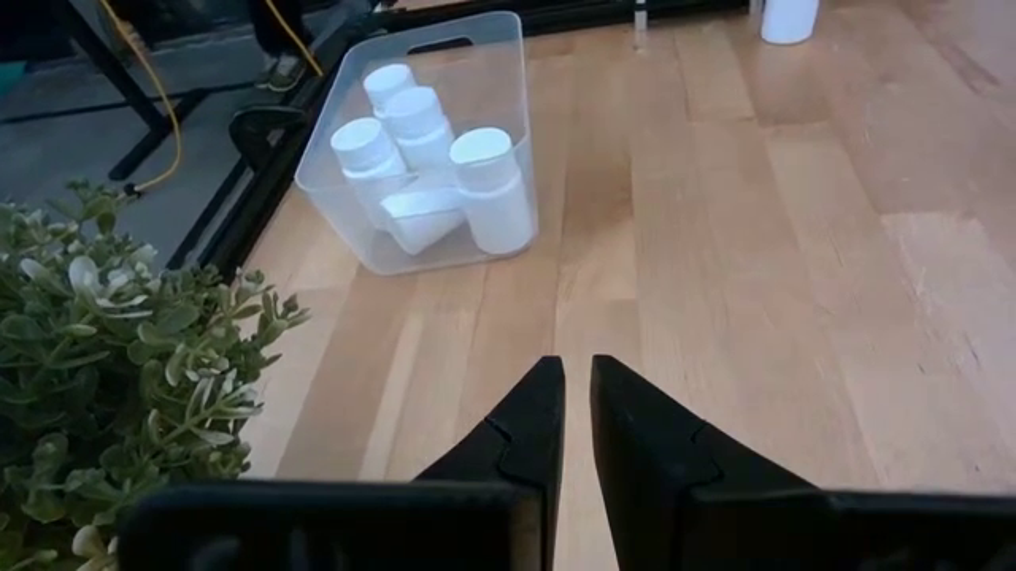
If the gripper fingers can only open to 5 cm, is the cap at pixel (361, 141) narrow enough to fit between them?
Yes
Compared with 6.2 cm, is the white bottle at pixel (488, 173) narrower?
Yes
Considering the location of the cap at pixel (361, 141), what displacement along the camera's left/right, up/down and forward/back would the white bottle at pixel (488, 173) need to reach it? Measure in centimeters. A rough figure will do.
8 cm left; 3 cm up; 4 cm forward
